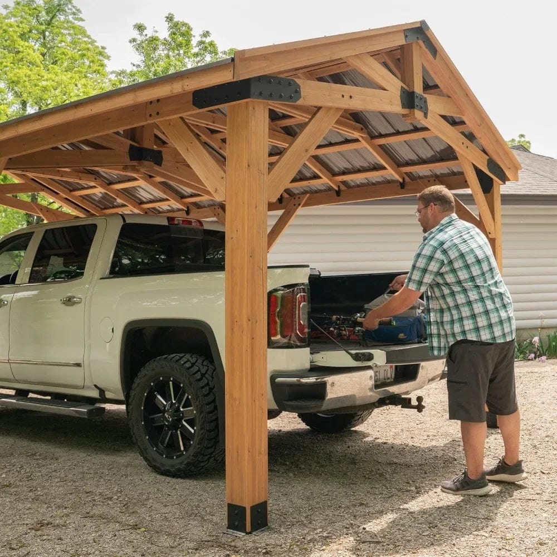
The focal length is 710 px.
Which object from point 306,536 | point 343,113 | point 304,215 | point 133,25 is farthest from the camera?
point 133,25

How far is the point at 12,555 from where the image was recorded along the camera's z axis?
3967mm

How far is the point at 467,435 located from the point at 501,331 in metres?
0.76

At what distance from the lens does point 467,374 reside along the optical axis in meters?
4.92

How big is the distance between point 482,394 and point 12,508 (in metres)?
3.33

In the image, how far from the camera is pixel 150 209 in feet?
38.3

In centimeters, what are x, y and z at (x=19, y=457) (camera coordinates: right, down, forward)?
(-233, 161, 637)

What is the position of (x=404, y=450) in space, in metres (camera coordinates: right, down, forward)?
(1.16, 1.58, 6.52)

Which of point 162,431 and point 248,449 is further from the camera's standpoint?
point 162,431

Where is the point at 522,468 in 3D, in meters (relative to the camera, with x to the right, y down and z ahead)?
(1.87, 1.45, 5.41)

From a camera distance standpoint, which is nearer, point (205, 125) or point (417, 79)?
point (417, 79)

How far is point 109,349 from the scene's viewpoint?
19.2ft

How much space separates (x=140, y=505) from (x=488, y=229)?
179 inches

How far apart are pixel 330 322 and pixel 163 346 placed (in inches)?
59.8

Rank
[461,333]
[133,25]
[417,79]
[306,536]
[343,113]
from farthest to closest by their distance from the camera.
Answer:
[133,25]
[343,113]
[417,79]
[461,333]
[306,536]

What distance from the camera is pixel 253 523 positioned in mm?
4277

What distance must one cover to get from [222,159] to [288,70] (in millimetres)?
4754

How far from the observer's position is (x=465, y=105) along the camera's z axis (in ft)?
21.4

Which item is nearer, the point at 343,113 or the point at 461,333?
the point at 461,333

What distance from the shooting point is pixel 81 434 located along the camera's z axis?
24.2ft

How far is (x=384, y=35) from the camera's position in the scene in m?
5.44

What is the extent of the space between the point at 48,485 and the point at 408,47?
178 inches

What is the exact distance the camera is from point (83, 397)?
6289 millimetres
